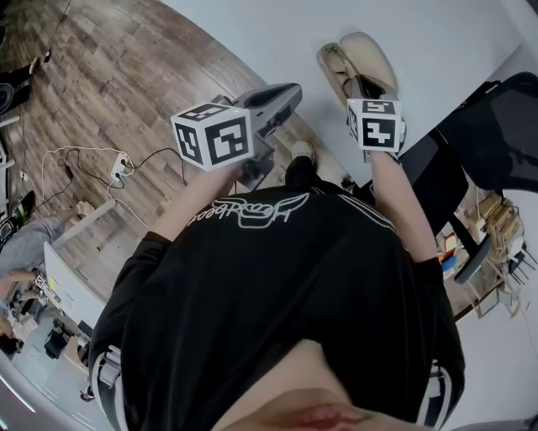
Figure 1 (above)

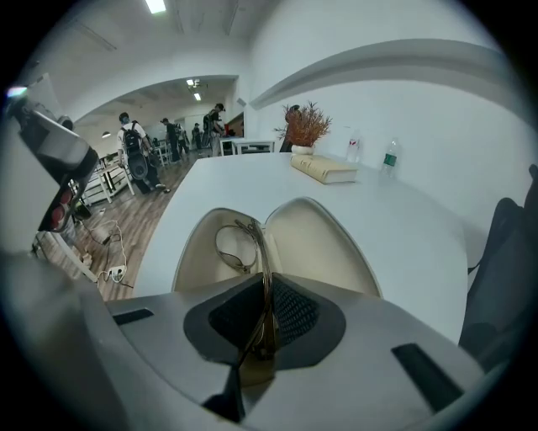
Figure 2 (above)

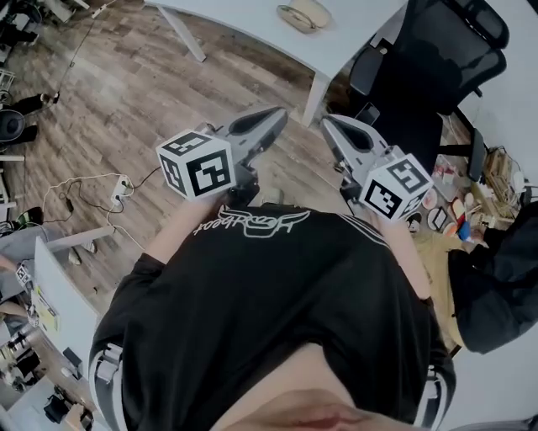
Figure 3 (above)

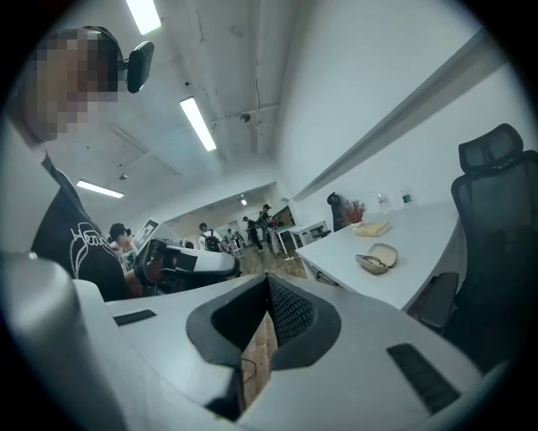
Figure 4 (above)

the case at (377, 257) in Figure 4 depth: 412 millimeters.
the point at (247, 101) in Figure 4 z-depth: 1828 millimeters.
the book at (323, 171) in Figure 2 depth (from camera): 344 millimeters.
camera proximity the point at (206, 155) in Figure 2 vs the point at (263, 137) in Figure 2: The point at (263, 137) in Figure 2.
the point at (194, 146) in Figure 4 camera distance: 2532 millimeters.
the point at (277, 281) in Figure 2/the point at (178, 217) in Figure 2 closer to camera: The point at (277, 281) in Figure 2.
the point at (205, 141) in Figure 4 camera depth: 1955 millimeters.
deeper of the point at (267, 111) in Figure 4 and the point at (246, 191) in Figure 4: The point at (246, 191) in Figure 4.
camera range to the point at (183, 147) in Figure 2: 3750 millimeters.
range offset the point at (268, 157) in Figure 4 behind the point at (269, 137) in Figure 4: 623 millimeters.
